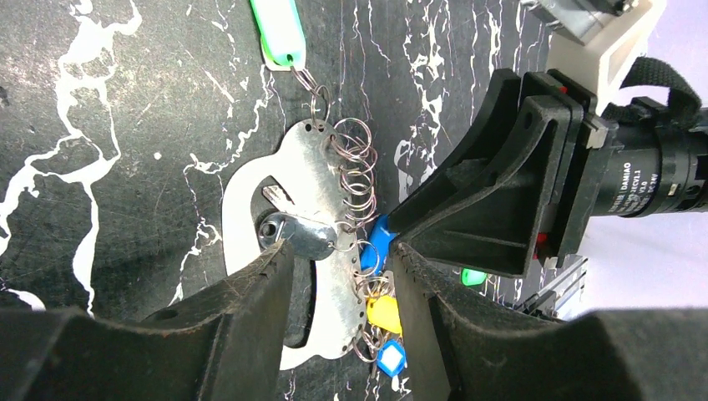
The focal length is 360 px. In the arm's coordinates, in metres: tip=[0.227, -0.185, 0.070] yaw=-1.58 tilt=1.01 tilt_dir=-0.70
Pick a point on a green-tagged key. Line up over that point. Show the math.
Green-tagged key: pixel (284, 48)
Where the gripper would land: (267, 225)
Error right in the picture ≈ 0.010 m
Error up in the picture ≈ 0.089 m
Picture right, in the arm's axes = (cos(yaw), sin(yaw)) = (cos(-1.58), sin(-1.58)) = (-0.009, -1.000)
Picture up, in the arm's axes = (-sin(yaw), cos(yaw)) = (1.000, -0.009)
Move = error right × picture right + error up × picture up = 0.010 × (-0.009, -1.000) + 0.089 × (1.000, -0.009) = (0.089, -0.011) m
New position = tip + move = (0.227, -0.185) + (0.089, -0.011) = (0.316, -0.196) m
Length of the move = √(0.089² + (-0.011)²) = 0.090 m
Lined up before moving (within 0.02 m)? 0.090 ≥ 0.02, so no
